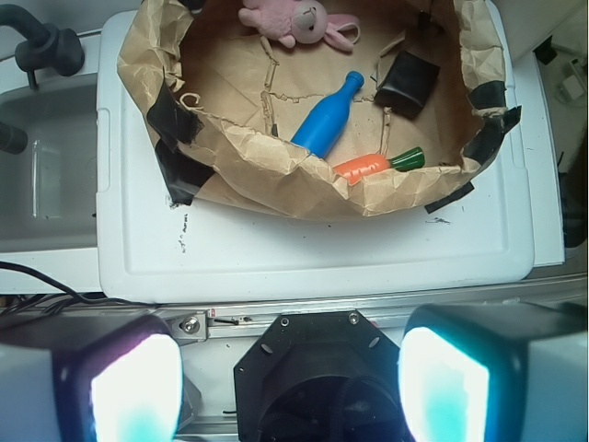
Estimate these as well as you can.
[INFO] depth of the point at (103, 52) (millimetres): 291
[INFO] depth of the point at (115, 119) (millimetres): 285
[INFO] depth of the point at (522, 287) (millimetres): 265
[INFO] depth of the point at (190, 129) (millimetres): 177
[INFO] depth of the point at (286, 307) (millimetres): 271
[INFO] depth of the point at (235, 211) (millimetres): 278
